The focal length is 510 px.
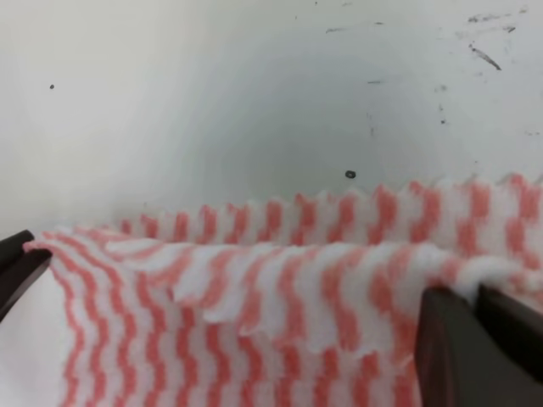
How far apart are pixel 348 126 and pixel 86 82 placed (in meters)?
0.141

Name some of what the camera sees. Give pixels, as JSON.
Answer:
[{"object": "towel", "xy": [255, 298]}]

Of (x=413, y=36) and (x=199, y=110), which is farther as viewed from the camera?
(x=199, y=110)

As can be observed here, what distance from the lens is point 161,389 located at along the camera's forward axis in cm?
18.5

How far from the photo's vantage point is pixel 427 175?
180mm

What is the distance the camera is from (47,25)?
279mm

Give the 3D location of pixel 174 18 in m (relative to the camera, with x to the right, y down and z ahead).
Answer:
(-0.041, -0.093, 0.241)

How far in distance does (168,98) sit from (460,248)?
142 millimetres

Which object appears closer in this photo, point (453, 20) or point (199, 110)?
point (453, 20)

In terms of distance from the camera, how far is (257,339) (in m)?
0.173

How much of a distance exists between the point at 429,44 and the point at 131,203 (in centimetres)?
14.1

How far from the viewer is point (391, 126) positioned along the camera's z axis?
189 mm

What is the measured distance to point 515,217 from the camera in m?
0.165

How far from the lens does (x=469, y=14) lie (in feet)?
0.596

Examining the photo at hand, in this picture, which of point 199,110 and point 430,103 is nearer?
point 430,103

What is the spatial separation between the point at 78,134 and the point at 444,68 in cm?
17.2

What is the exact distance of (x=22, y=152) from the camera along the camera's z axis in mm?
274

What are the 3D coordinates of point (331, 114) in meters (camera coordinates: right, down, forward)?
(0.027, -0.040, 0.200)
